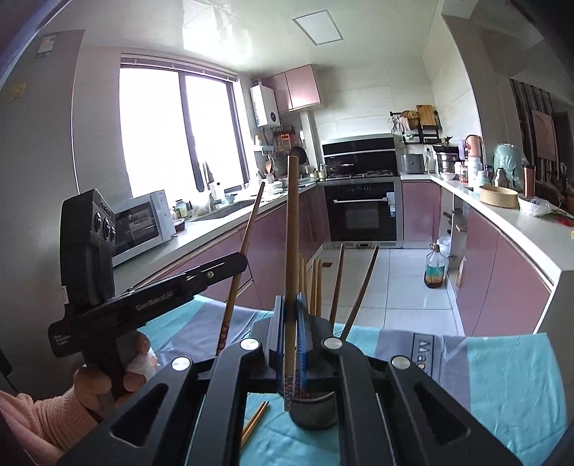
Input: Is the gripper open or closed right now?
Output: It looks closed, with its jaws brought together around a long stick.
Input: whats closer to the camera the microwave located at (144,222) or the point at (288,151)
Output: microwave located at (144,222)
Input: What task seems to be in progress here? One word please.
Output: Inserting
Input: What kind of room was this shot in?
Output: It's a kitchen with a counter running along each side.
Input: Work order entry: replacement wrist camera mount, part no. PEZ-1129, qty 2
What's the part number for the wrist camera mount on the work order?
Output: PEZ-1129
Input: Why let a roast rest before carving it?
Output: Resting lets the juices redistribute so less runs out when you cut it.
